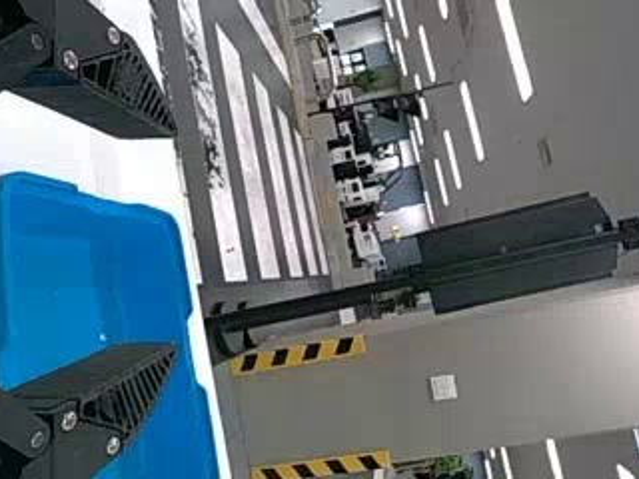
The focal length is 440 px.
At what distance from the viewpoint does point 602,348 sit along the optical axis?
2174 mm

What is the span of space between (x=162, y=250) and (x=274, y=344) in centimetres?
229.1

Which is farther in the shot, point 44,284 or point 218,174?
point 218,174

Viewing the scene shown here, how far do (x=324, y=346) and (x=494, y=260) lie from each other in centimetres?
117.5

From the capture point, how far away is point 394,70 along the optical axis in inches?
273.91

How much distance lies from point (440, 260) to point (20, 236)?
1.50m

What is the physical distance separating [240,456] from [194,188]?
1.55m

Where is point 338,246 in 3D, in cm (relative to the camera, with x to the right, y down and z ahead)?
(32.9, 11.9, 748.2)

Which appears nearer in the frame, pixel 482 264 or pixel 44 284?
pixel 44 284

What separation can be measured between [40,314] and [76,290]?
0.163 feet

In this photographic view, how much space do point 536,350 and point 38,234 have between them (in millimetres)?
2374

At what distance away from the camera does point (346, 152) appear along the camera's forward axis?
24.515ft

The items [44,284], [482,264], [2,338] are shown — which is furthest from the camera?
[482,264]

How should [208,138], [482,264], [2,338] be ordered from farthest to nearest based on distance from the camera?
[208,138], [482,264], [2,338]

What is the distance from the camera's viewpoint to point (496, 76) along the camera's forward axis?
5038 millimetres

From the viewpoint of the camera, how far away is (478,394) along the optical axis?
7.465 ft

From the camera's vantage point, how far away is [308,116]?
7.05 meters

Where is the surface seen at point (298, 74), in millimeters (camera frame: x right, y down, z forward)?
(-333, -2638, 6914)

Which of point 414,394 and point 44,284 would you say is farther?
point 414,394

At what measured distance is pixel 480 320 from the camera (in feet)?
7.55

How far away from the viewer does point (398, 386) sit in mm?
2358

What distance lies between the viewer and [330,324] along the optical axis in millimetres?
5818

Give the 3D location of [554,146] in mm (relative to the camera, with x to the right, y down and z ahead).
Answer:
(2167, -860, 3936)
